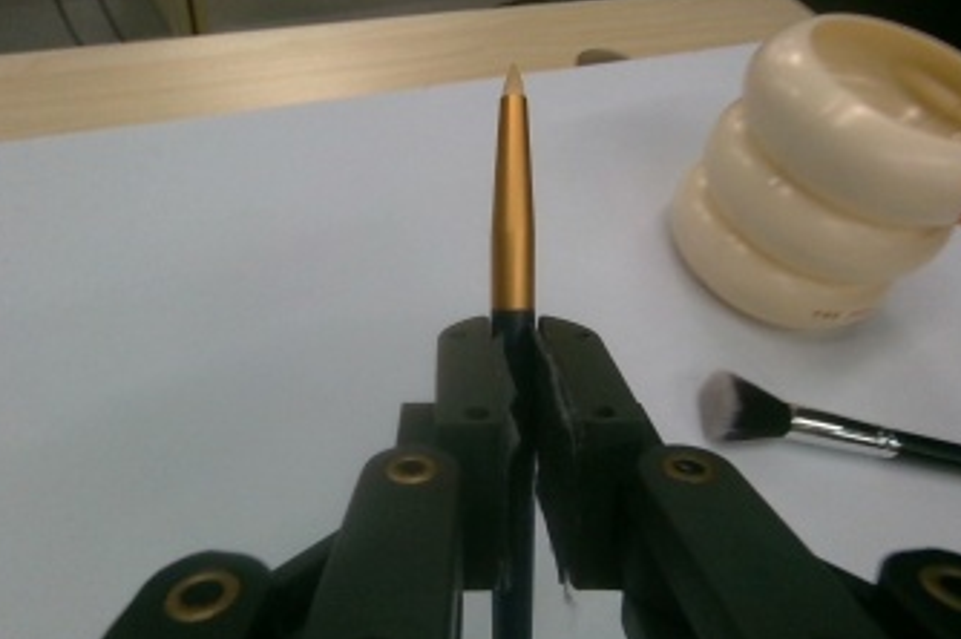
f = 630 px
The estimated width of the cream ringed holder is 9.5 cm.
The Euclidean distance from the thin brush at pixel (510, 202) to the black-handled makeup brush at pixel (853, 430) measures 21.6 cm.
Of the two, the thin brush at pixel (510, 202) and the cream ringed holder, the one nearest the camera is the thin brush.
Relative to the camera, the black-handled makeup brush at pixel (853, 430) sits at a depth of 23.8 cm.
